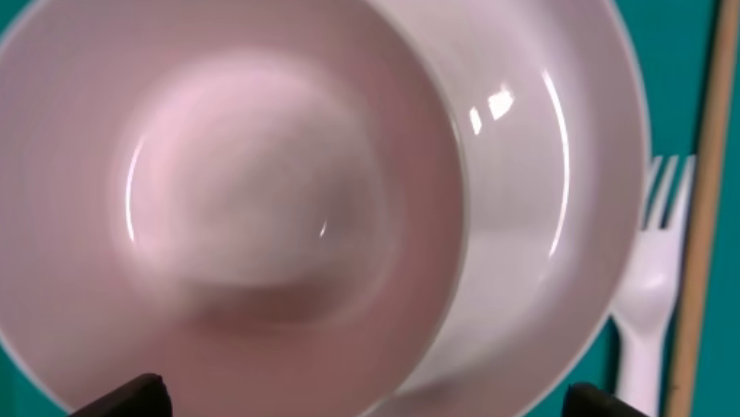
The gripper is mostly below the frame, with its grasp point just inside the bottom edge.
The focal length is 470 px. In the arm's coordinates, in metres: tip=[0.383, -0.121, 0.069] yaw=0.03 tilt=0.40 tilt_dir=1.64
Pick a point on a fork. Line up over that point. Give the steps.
Fork: pixel (647, 292)
Where the gripper would land: (366, 334)
Error right in the image ~ 0.089 m
Error up in the image ~ 0.013 m
Image right, in the arm's axes = (cos(yaw), sin(yaw)) = (cos(0.03), sin(0.03)) = (1.000, 0.030)
Image up, in the arm's axes = (-sin(yaw), cos(yaw)) = (-0.030, 1.000)
Move = error right * image right + error up * image up = 0.089 * (1.000, 0.030) + 0.013 * (-0.030, 1.000) = (0.089, 0.016) m
Target = tip + move = (0.383, -0.121) + (0.089, 0.016) = (0.472, -0.105) m
Distance to move = sqrt(0.089**2 + 0.016**2) = 0.090 m
Lined up before the move (within 0.02 m)? 0.090 >= 0.02, so no
